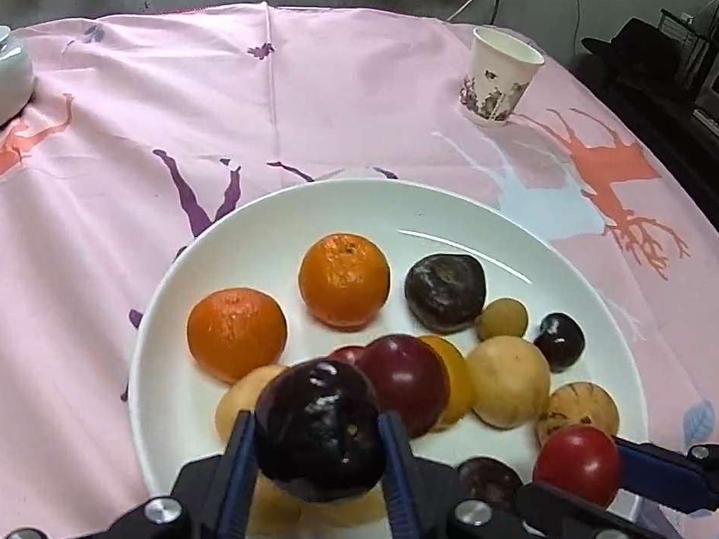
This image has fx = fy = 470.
Towing the dark purple plum at pixel [318, 430] and the paper cup away from the lens together, is the dark purple plum at pixel [318, 430] the trailing one?
yes
To centre the paper cup by trimming the frame, which side should I trim, right or left?
left
Which side of the dark purple plum at pixel [318, 430], right or left from the camera's view, can a gripper come in from sideways with no risk of bumping the paper cup?
left
Suppose a lens blur is added that grows stronger with distance from the camera. Which of the dark purple plum at pixel [318, 430] or the paper cup would be less blurred?
the dark purple plum
Suppose the white plate at pixel [470, 216] gets bumped leftward in the photo. Does that move it toward the centre?
yes
